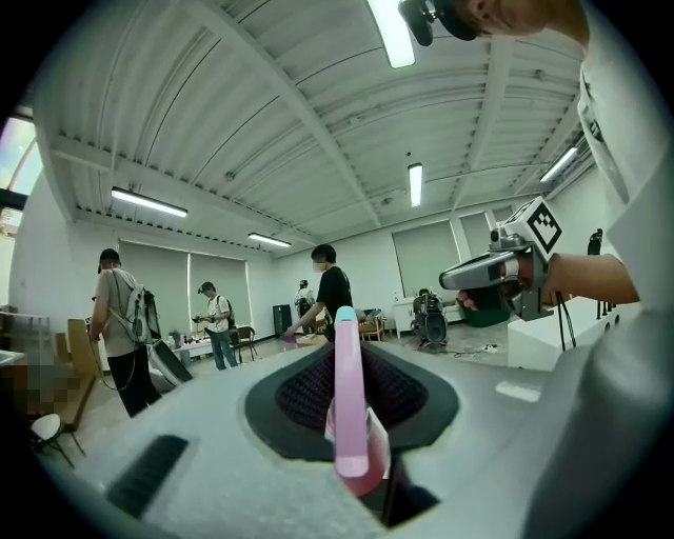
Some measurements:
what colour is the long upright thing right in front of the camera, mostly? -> Pink
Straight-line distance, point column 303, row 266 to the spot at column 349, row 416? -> 5.17m
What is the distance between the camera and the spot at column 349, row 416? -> 0.06m
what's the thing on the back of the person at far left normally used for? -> Carrying belongings
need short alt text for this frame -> Fisheye view of people working in a white room
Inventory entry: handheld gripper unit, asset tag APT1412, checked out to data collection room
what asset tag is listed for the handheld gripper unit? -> The asset tag listed is APT1412.
